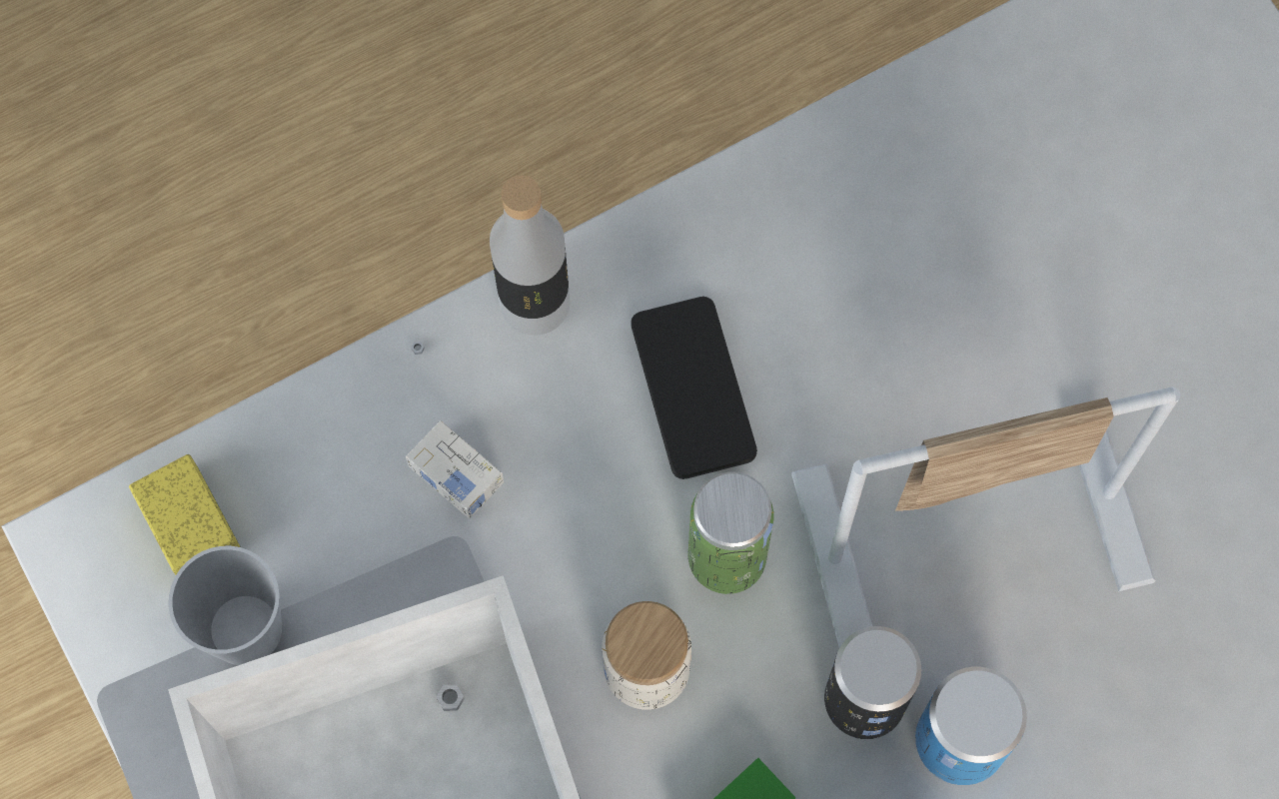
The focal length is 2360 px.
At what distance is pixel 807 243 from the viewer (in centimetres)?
203.7

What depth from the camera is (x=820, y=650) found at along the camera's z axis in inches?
75.66

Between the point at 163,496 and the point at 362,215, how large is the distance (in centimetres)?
89.4

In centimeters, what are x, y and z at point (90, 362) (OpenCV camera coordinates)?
(-63.1, -4.3, 271.4)

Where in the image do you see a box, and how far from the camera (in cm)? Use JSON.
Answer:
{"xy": [455, 469], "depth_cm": 194.2}

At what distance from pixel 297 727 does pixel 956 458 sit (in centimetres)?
58.4

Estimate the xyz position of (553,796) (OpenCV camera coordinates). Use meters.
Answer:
(-0.069, 0.316, 1.881)

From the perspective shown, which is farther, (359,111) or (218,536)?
(359,111)

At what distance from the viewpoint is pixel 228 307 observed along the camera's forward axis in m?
2.73

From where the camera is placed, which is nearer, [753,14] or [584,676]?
[584,676]

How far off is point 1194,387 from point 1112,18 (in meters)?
0.35

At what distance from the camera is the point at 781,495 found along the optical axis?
6.444 feet

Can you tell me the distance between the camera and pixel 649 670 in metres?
1.82

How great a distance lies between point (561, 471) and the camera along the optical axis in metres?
1.97

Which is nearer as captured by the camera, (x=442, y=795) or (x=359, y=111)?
(x=442, y=795)

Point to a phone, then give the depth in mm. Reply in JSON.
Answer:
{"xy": [693, 388], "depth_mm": 1986}

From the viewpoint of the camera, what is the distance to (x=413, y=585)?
194.0cm

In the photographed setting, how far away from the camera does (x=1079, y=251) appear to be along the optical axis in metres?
2.03

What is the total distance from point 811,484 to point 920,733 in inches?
9.03
